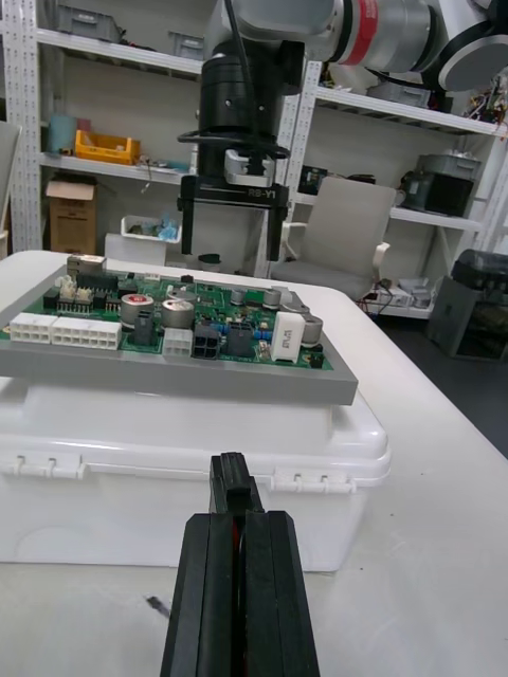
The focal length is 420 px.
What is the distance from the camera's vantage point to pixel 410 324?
3.349 m

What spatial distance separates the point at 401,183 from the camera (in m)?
3.215

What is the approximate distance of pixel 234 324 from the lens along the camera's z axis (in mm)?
232

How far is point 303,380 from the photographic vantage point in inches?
8.45

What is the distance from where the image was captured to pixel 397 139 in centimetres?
306.9

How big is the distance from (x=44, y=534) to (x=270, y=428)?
15.3 cm

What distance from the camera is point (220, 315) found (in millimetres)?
283

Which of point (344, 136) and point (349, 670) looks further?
point (344, 136)

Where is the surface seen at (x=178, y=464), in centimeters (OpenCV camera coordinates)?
(-4.0, 7.1, 22.8)

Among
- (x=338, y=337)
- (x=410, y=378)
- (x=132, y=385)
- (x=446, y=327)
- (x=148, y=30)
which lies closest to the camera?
(x=132, y=385)

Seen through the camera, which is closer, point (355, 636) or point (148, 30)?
point (355, 636)

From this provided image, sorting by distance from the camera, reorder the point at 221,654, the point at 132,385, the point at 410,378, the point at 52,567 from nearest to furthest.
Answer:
the point at 221,654 < the point at 132,385 < the point at 52,567 < the point at 410,378

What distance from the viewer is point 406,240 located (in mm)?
3435

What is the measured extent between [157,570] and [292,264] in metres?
2.289

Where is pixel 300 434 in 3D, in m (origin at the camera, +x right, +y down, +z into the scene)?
(0.028, 0.054, 0.232)

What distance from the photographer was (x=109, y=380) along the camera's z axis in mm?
207

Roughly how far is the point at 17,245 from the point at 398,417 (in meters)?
2.581

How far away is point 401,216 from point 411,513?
2876mm

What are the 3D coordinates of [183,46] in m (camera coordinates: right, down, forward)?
(-0.361, -1.574, 2.218)

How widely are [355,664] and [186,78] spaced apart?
2.972 metres

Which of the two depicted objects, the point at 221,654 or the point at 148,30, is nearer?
the point at 221,654

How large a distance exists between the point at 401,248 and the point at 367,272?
130.3cm

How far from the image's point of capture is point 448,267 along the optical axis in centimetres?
325.0
